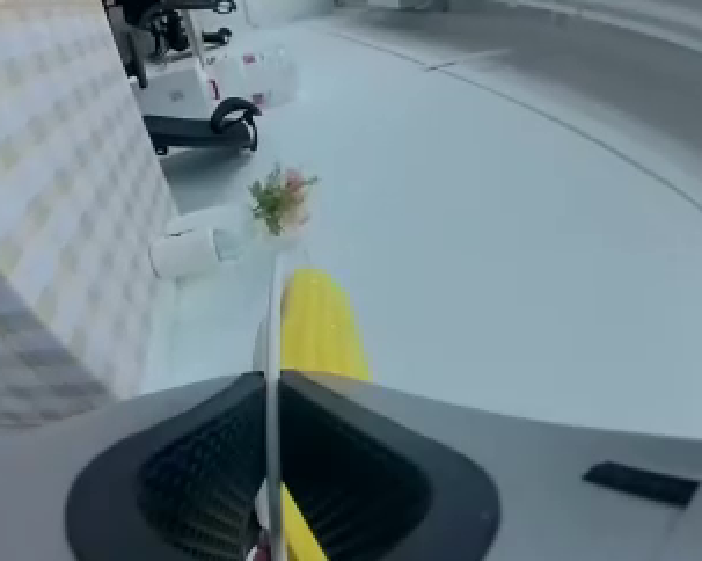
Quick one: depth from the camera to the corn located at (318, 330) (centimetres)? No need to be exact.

15 cm

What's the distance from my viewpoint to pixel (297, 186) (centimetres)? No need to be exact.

70 cm

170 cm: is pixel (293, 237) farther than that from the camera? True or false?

false

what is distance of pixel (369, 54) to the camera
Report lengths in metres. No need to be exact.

2.21 m

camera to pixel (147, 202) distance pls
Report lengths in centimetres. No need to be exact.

62 cm

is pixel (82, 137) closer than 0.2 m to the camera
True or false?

false

